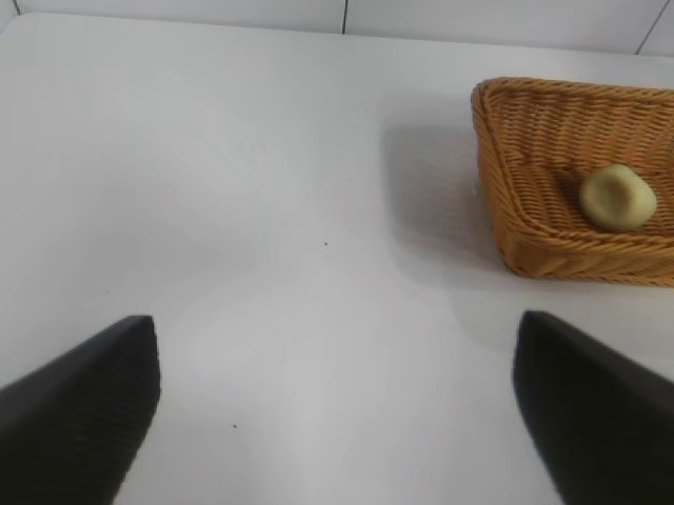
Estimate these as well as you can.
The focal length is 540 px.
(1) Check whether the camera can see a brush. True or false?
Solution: false
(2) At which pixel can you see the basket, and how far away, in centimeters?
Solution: 495,200, 42.8 cm
